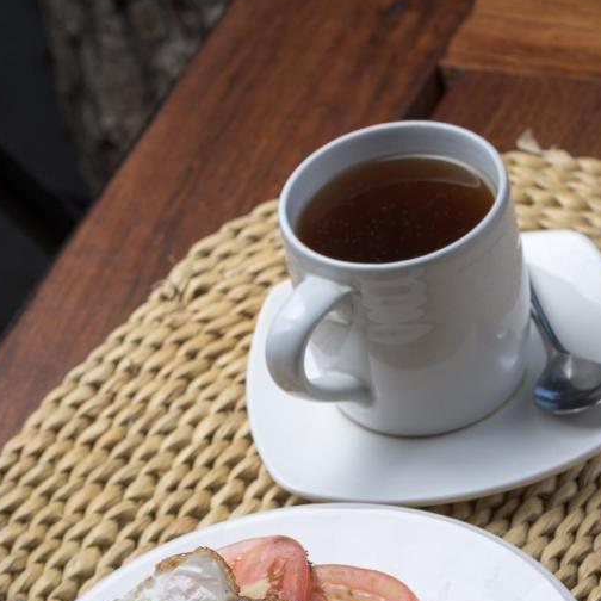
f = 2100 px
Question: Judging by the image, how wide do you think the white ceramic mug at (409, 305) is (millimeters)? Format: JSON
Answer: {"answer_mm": 93}

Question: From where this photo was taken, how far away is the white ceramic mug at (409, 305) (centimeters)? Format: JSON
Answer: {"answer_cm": 78.9}

